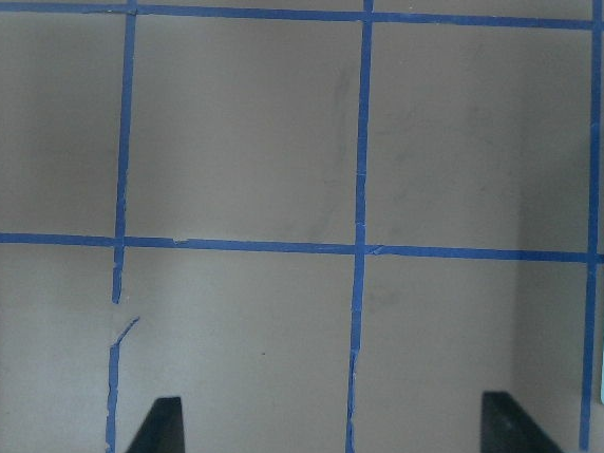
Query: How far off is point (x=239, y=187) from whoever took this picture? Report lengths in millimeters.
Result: Point (x=239, y=187) sits about 499 millimeters away.
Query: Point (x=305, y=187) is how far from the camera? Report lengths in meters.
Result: 0.50 meters or so.
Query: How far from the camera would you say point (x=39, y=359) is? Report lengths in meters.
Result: Looks like 0.50 meters.
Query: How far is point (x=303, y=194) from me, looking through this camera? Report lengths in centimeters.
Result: That's 50 centimeters.
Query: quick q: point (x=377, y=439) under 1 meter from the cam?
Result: Yep.
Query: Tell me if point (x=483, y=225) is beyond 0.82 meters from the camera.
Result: Nope.
